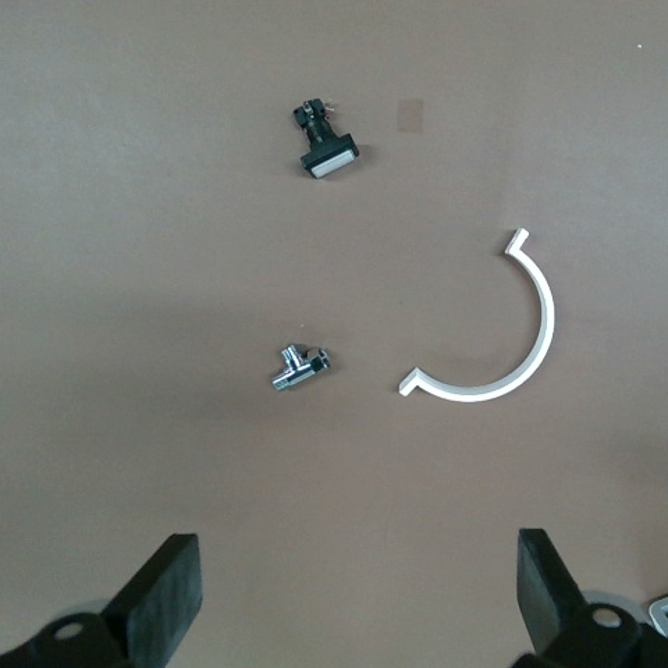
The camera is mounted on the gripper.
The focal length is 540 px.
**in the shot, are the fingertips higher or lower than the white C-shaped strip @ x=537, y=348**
lower

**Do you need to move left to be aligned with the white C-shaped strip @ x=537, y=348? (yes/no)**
no

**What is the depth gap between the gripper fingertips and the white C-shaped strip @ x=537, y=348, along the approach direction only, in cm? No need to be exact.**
36 cm

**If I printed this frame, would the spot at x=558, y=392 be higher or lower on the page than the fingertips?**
higher

